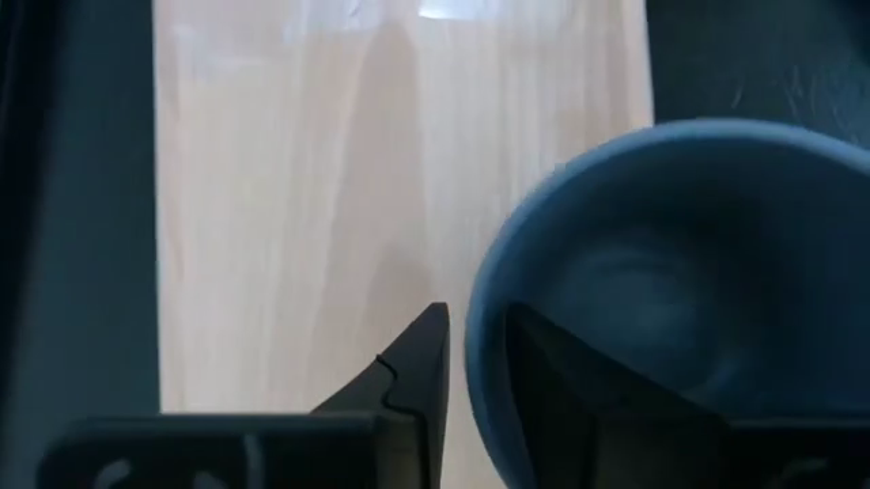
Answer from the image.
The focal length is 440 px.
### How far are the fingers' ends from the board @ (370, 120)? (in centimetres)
Roughly 10.0 cm.

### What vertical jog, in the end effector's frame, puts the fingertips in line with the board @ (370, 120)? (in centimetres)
4.4 cm up.

